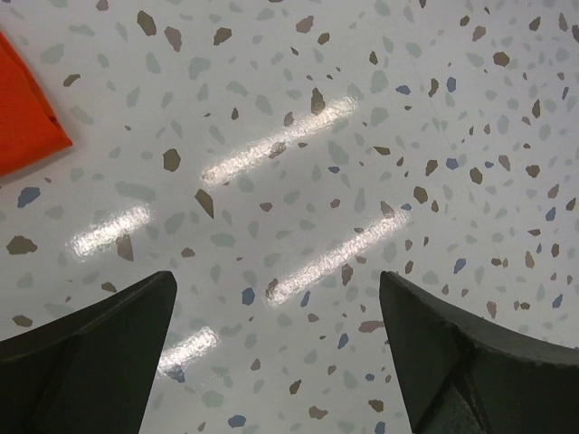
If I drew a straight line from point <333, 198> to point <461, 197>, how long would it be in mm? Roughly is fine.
144
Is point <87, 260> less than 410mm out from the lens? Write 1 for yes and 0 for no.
1
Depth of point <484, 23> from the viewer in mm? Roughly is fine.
369
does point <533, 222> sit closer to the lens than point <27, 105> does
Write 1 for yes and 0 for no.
0
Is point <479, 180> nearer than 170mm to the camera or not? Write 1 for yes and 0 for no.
0
